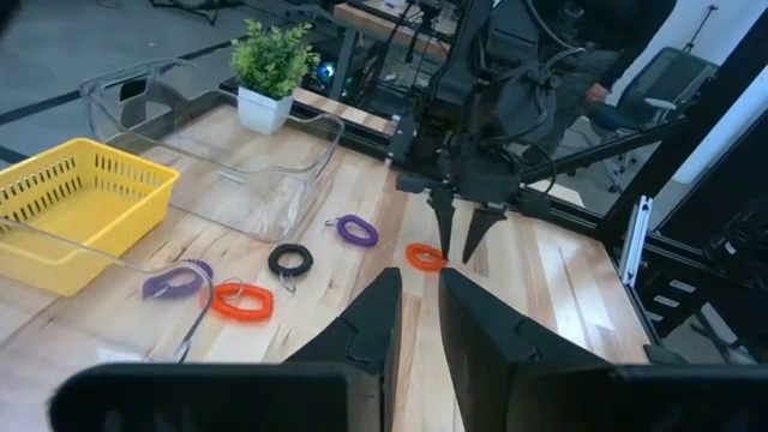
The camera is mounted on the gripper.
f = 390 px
Suppose the orange-red spring keychain at column 228, row 292 is pushed on its left side, camera view. Does it slide toward the purple spring keychain at column 366, row 241? Answer: Yes
In a horizontally mirrored copy of this shot, the orange-red spring keychain at column 228, row 292 sits on which side of the purple spring keychain at column 366, row 241, left or right? Answer: Right
